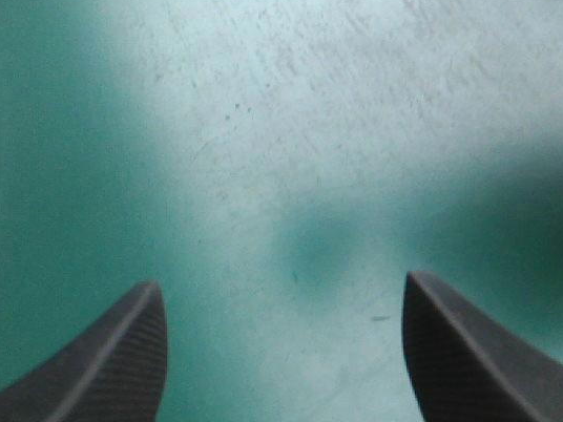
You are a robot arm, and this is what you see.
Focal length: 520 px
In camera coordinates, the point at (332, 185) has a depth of 0.329 meters.
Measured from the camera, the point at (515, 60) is 0.374 meters away.
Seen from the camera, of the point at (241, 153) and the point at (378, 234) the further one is the point at (241, 153).
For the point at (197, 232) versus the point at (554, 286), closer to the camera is the point at (554, 286).
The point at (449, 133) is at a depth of 0.341 meters.
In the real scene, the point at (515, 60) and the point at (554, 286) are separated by 0.180 meters, point to point.
